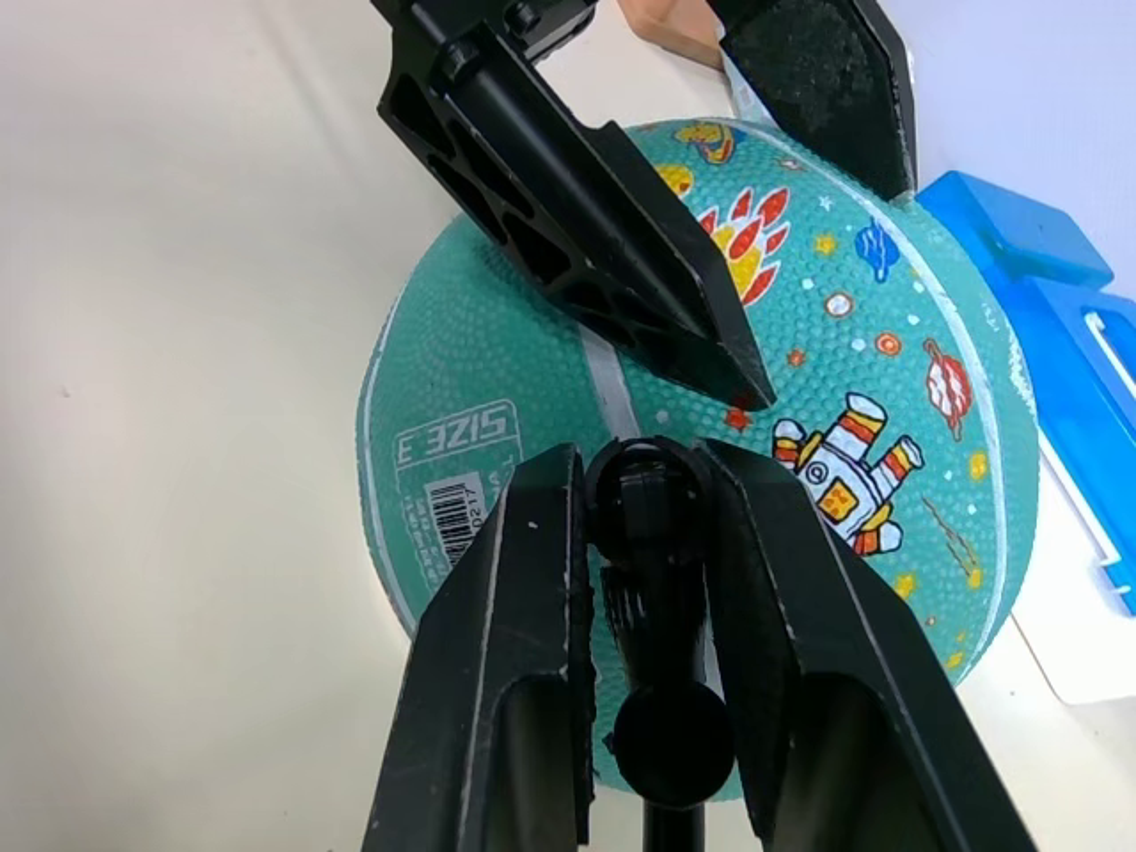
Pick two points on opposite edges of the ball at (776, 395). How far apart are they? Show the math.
True span ≈ 13.4 cm
Edge pixels: (374, 356), (1033, 420)
Span in the image = sqrt((1033 - 374)^2 + (420 - 356)^2) = 662 px
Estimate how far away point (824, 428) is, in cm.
11.5
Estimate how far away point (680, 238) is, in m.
0.111
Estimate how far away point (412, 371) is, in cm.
14.3
